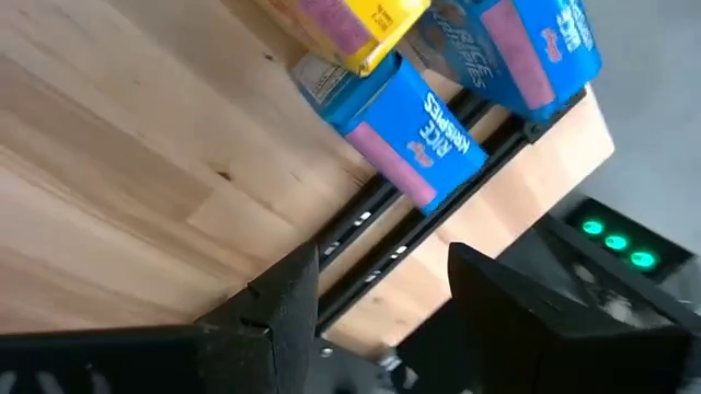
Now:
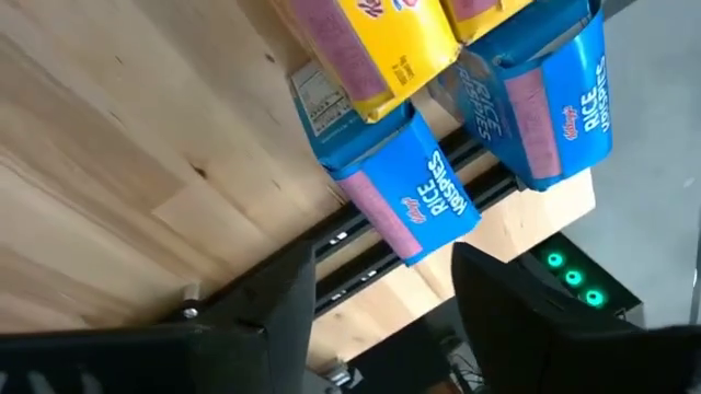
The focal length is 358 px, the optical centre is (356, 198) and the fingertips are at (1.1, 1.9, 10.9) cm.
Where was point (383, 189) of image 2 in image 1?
[388, 137]
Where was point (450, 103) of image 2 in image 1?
[443, 64]
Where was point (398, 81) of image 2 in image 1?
[379, 28]
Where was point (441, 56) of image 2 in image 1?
[414, 0]
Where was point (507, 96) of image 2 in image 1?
[487, 32]
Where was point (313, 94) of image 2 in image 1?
[313, 74]
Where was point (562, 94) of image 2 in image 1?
[537, 17]
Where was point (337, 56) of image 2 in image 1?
[323, 17]
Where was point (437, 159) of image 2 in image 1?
[432, 100]
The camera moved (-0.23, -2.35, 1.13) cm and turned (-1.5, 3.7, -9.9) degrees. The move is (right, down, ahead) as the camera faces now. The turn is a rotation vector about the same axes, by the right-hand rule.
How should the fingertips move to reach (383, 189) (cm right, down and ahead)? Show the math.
Match in image 1: (388, 137)
Lens distortion: small
Corrected for the turn = (388, 137) rotated by (1.5, -3.7, 9.9) degrees = (376, 132)
Disparity in y = 132 − 189 = -57 px
Pixels from centre = 132 − 198 = -66 px
Depth = (focal length × move down − pixels from centre × move ahead) / disparity = (358 × (-2.35) − (-66) × 1.13) / (-57) = (-841.3 − (-74.58)) / (-57) = -766.72 / (-57) = 13.5 cm
Right of the camera = (x − centre x) × depth / focal length = (383 − 356) × 13.5 / 358 = 1.0 cm
Down from the camera = (y − centre y) × depth / focal length = (189 − 198) × 13.5 / 358 = -0.3 cm
Offset = (right, down, depth) − fingertips = (1.0, -0.3, 13.5) − (1.1, 1.9, 10.9) = (-0.1, -2.2, 2.6) cm
Between the fingers? no
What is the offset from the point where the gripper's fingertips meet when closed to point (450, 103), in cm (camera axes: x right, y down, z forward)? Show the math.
Match in image 1: (443, 64)
Lens distortion: small
Corrected for the turn = (443, 64) rotated by (1.5, -3.7, 9.9) degrees = (442, 70)
Disparity in y = 70 − 103 = -33 px
Pixels from centre = 70 − 198 = -128 px
Depth = (focal length × move down − pixels from centre × move ahead) / disparity = (358 × (-2.35) − (-128) × 1.13) / (-33) = (-841.3 − (-144.64)) / (-33) = -696.66 / (-33) = 21.1 cm
Right of the camera = (x − centre x) × depth / focal length = (450 − 356) × 21.1 / 358 = 5.5 cm
Down from the camera = (y − centre y) × depth / focal length = (103 − 198) × 21.1 / 358 = -5.6 cm
Offset = (right, down, depth) − fingertips = (5.5, -5.6, 21.1) − (1.1, 1.9, 10.9) = (4.4, -7.5, 10.2) cm
Between the fingers? no
